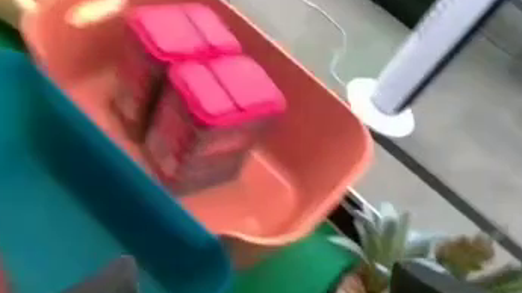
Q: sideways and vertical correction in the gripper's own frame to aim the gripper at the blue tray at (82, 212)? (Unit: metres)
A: It's 0.098 metres left and 0.063 metres down in the gripper's frame.
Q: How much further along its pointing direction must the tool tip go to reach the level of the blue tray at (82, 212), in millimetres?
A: Estimated 191 millimetres.
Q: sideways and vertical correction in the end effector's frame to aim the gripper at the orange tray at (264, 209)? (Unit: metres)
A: You'd move 0.019 metres right and 0.080 metres down.
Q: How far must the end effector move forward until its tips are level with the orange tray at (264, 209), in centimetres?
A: It's 23.8 centimetres.
